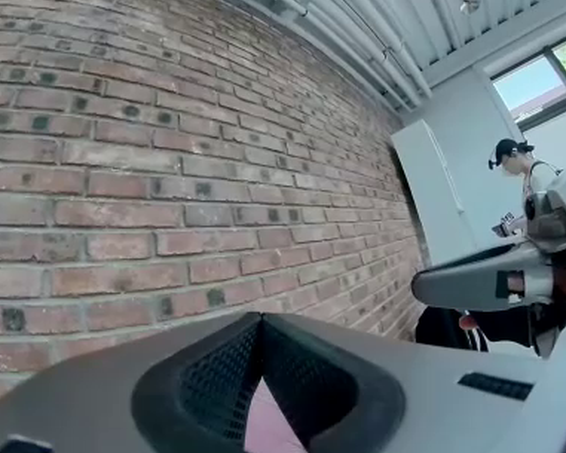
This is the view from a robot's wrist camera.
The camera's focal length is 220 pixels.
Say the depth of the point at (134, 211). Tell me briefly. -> The camera is 36.8 centimetres from the point at (134, 211).
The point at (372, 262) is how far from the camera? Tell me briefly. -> Estimated at 92.1 centimetres.
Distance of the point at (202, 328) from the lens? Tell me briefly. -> I'd say 9.1 centimetres.
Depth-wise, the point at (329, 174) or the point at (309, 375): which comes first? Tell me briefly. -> The point at (309, 375) sits closer.
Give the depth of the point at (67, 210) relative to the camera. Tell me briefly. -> Close to 28.6 centimetres.
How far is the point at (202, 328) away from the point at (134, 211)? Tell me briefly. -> roughly 37.4 centimetres
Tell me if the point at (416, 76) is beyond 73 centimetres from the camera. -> Yes.
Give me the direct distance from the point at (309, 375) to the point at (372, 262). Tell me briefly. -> It comes to 92.2 centimetres.
